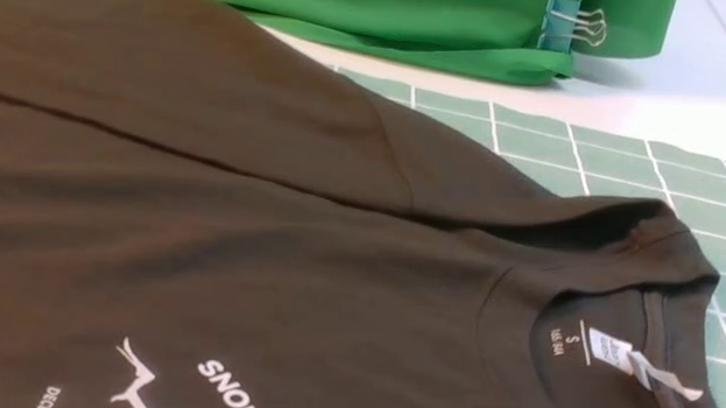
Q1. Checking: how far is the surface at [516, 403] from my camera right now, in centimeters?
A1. 39.8

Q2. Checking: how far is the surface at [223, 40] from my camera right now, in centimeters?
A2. 62.3

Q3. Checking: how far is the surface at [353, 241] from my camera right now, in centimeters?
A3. 46.5

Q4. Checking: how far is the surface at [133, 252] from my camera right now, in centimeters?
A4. 42.1

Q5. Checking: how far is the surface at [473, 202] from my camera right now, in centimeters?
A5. 52.3

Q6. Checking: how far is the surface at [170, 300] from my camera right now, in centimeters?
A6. 39.9

